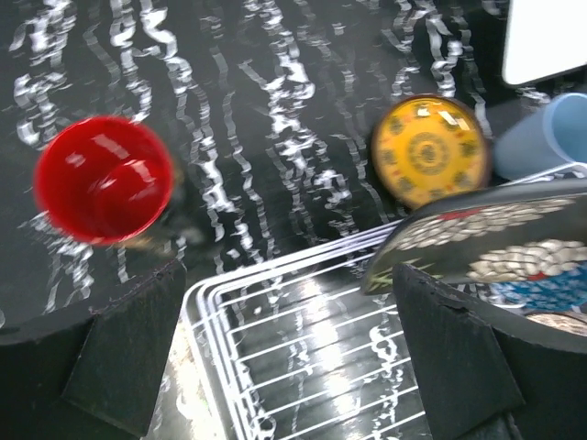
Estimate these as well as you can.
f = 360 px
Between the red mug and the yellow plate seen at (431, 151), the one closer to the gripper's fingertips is the red mug.
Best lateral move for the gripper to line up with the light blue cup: right.
